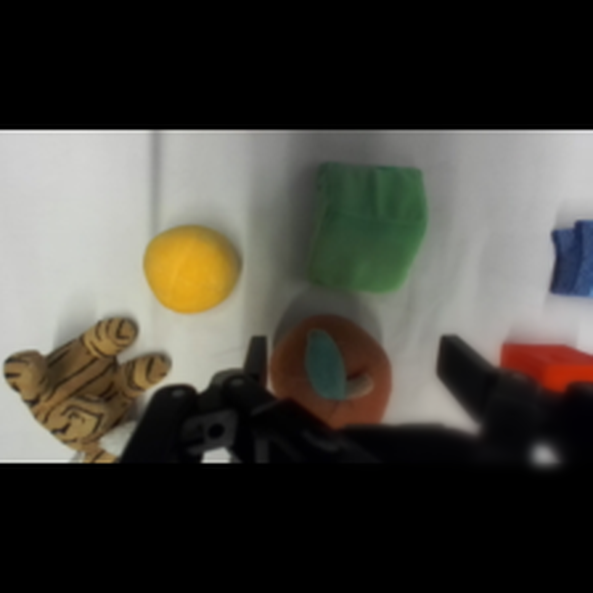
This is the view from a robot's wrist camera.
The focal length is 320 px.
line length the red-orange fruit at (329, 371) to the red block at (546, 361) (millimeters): 168
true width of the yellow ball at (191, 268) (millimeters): 65
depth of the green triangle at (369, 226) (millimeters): 226
